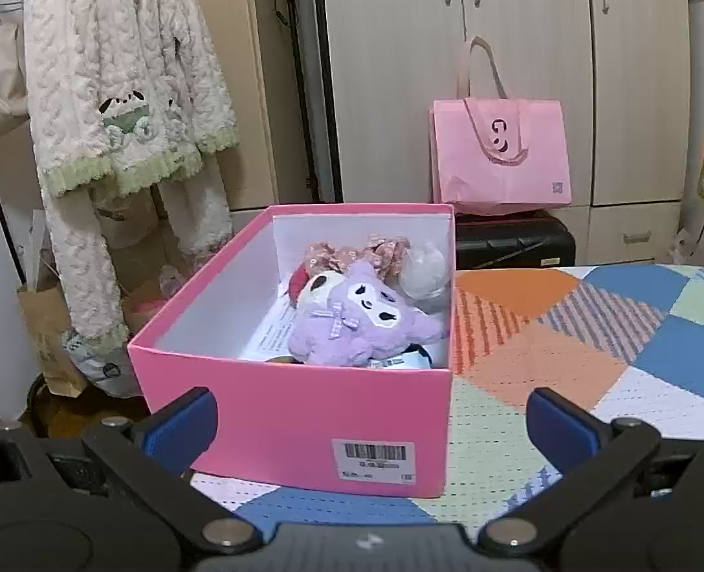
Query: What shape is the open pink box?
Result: The open pink box is rectangular.
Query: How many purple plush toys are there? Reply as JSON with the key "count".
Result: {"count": 1}
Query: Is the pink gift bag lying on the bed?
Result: No, it's by the cabinets.
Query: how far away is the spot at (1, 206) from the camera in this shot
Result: 111.9 cm
